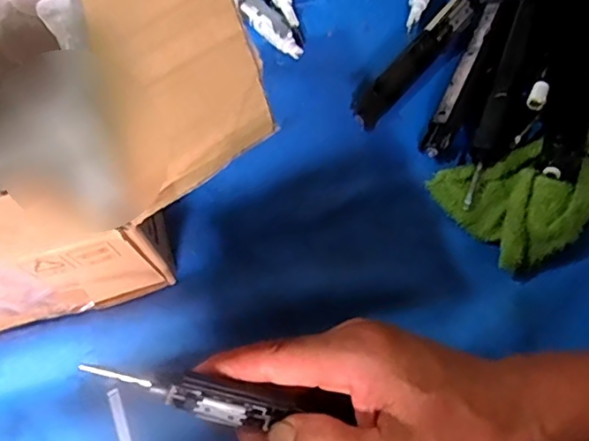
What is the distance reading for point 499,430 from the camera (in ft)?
0.841

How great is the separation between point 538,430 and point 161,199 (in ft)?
0.641

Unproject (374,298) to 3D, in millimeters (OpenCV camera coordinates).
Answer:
(47, 46, 348)

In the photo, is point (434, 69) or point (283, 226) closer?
point (283, 226)

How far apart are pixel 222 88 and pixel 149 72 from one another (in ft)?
0.125

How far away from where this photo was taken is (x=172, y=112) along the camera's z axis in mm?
271

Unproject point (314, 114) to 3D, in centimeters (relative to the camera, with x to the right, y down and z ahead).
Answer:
(1.4, -7.2, 39.8)

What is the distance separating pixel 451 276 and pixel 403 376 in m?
0.109

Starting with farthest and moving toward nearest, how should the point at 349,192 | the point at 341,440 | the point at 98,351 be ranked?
the point at 349,192 > the point at 98,351 > the point at 341,440

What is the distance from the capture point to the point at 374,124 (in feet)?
1.266

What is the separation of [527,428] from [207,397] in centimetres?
14.3

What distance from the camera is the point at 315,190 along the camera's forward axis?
1.231ft

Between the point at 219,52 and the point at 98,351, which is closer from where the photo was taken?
the point at 219,52

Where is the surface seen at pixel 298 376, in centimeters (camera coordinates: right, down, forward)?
(0.2, 7.1, 26.9)

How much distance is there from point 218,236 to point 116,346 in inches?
3.44

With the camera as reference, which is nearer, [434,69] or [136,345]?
[136,345]

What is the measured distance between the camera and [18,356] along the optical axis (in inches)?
13.29

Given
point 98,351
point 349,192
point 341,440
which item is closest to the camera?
point 341,440

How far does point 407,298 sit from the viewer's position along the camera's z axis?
34.8cm

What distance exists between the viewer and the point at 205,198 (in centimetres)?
37.6

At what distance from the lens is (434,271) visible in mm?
353

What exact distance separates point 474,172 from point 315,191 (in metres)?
0.100

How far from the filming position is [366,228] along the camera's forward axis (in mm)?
363
